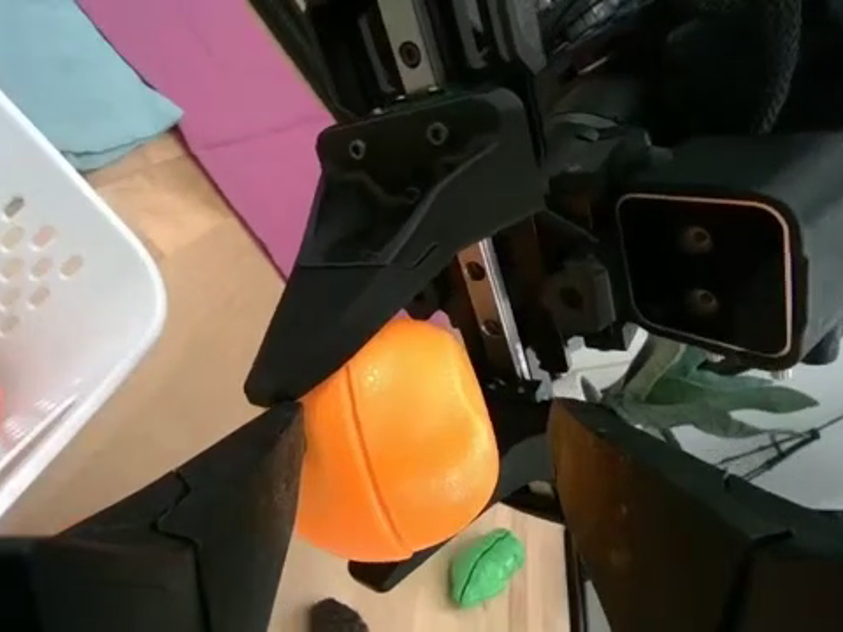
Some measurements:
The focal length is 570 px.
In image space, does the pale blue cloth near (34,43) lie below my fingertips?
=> no
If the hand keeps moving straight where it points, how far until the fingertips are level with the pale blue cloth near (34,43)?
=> about 22.8 cm
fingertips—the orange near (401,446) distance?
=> about 0.7 cm
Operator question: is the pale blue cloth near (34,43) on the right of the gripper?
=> no
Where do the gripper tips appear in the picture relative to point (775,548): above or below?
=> above
